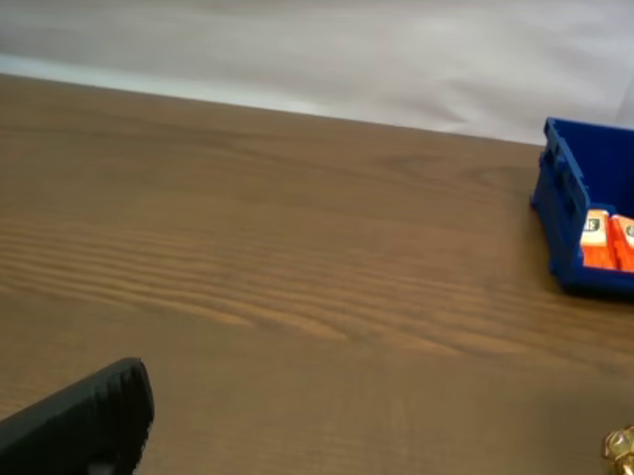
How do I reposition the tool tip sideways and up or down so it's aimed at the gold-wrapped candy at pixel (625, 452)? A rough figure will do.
Right 5 inches / down 6 inches.
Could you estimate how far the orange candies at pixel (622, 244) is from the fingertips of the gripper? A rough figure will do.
14 inches.
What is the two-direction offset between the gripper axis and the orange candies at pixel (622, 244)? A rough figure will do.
Right 7 inches / down 5 inches.
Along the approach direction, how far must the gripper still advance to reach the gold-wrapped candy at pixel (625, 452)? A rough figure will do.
5 inches.
